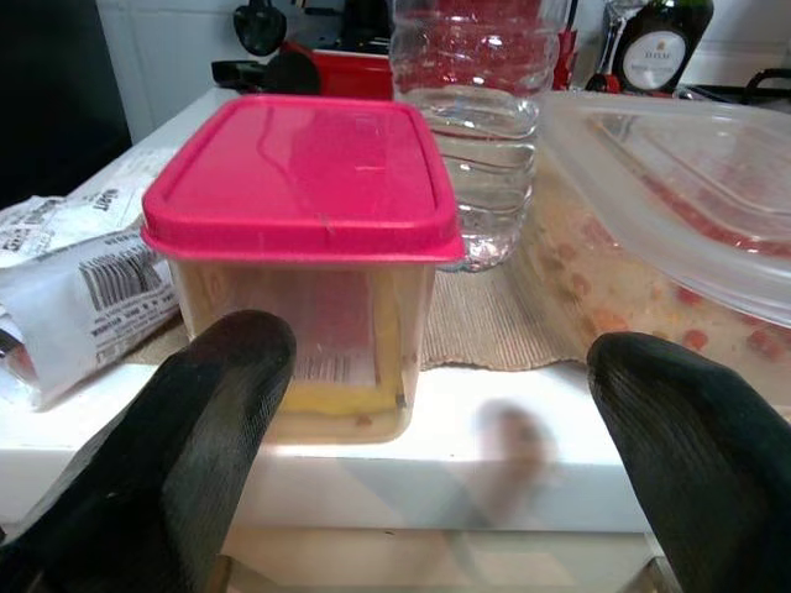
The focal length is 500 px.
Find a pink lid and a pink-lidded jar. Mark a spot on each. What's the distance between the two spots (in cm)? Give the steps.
Pink lid: pixel (284, 178), depth ≈ 11.8 cm
Pink-lidded jar: pixel (303, 209), depth ≈ 10.5 cm
Difference in the image plane ≈ 1.2 cm
Depth difference = 11.8 - 10.5 = 1.3 cm
Straight-line distance = √(difference in the image plane² + depth difference²) = √(1.2² + 1.3²) = 1.8 cm
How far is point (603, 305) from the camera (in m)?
0.157
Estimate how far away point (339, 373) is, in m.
0.129
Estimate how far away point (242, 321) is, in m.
0.097
